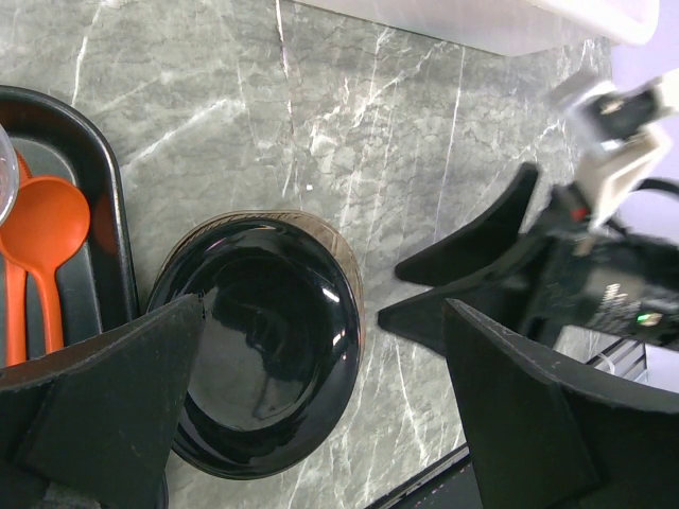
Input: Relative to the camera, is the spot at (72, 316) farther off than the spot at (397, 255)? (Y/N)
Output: N
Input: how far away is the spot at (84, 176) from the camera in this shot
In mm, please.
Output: 206
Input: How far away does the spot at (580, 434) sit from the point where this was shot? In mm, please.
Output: 63
